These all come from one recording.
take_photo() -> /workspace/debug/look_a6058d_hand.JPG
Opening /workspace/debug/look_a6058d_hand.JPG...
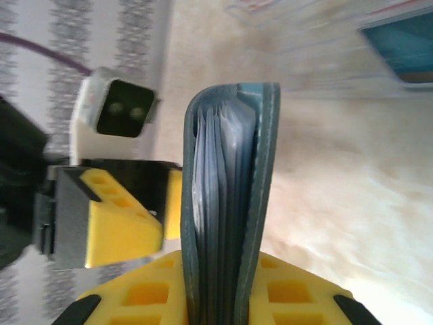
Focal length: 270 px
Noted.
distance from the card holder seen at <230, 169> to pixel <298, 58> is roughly 8.0 inches
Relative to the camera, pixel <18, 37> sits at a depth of 21.3 inches.
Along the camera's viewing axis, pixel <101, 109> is 7.2 inches out.
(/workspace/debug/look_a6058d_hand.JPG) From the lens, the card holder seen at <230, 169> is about 2.7 inches away.
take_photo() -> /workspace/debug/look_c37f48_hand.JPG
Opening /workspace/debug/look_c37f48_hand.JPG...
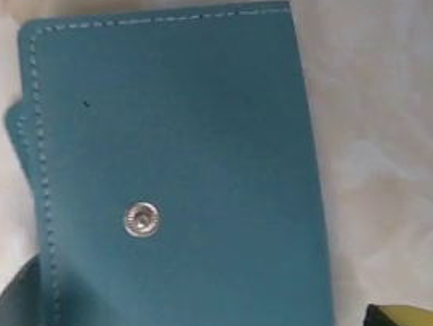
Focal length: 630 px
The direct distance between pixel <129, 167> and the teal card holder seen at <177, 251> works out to 1.0 inches.
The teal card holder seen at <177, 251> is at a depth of 6.4 inches.
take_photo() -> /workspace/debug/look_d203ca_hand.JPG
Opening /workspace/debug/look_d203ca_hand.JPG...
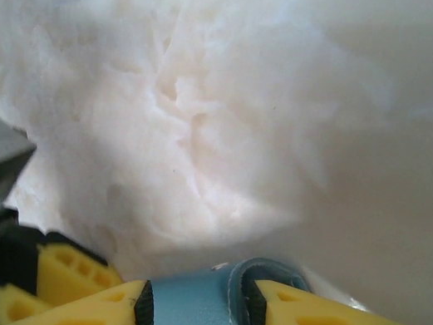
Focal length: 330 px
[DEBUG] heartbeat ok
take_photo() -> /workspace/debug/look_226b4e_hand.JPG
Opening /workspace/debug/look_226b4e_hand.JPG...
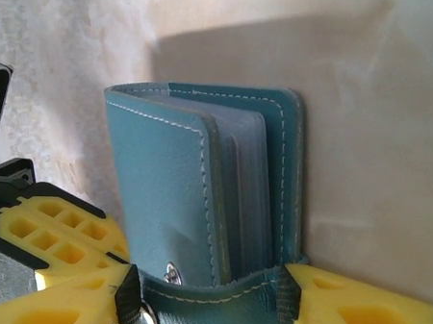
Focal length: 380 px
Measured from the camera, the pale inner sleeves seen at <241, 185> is 3.5 inches away.
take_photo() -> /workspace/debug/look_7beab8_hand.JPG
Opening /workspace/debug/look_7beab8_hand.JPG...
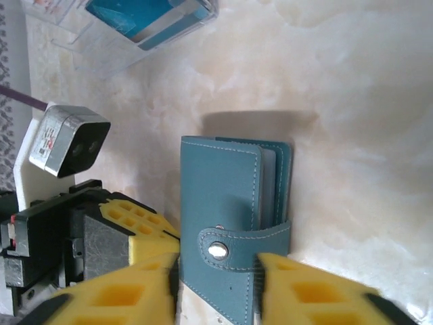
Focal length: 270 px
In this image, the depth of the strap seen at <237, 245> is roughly 4.9 inches.
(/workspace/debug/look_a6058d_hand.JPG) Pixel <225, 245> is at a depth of 2.6 inches.
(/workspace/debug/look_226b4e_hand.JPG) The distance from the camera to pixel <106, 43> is 6.7 inches.
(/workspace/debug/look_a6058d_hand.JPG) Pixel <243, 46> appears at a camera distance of 12.5 inches.
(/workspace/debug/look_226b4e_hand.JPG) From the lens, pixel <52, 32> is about 9.3 inches away.
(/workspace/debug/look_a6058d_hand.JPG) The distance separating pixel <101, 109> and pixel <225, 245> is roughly 6.0 inches.
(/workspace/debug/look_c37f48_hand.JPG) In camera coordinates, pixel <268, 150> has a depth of 6.6 inches.
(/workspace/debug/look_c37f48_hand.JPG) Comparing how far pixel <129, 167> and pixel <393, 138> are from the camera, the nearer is pixel <129, 167>.
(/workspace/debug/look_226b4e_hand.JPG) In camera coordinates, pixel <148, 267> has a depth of 5.1 inches.
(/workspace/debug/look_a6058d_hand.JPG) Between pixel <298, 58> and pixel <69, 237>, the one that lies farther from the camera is pixel <298, 58>.
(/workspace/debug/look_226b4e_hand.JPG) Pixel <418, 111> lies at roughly 2.7 inches from the camera.
